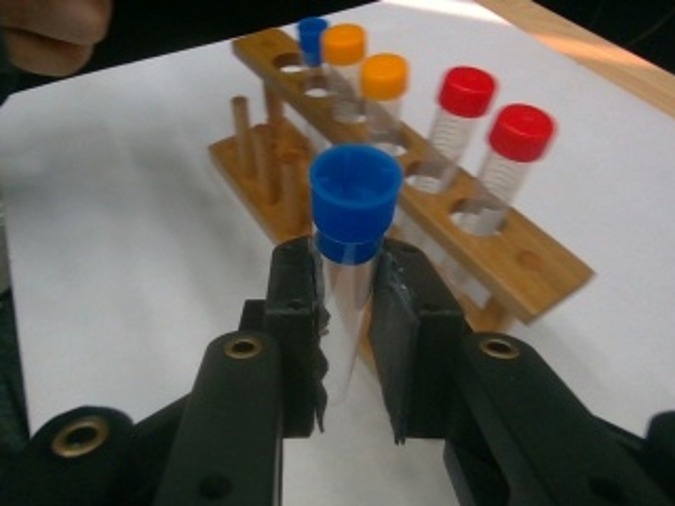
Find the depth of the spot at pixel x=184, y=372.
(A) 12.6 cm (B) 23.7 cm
(B) 23.7 cm
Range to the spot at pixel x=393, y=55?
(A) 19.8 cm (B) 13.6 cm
(A) 19.8 cm
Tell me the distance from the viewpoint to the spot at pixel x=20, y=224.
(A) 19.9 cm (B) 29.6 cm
(B) 29.6 cm
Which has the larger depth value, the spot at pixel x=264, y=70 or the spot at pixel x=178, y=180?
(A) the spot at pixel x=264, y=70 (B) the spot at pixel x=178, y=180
(B) the spot at pixel x=178, y=180
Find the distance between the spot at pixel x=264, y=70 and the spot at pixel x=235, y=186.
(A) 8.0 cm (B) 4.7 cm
(A) 8.0 cm
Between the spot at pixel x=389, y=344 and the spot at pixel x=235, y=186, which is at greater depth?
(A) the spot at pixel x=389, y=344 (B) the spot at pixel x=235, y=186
(B) the spot at pixel x=235, y=186
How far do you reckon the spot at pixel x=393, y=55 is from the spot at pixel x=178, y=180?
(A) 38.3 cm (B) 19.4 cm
(B) 19.4 cm
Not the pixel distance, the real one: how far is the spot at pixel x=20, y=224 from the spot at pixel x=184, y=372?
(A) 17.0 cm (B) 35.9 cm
(A) 17.0 cm
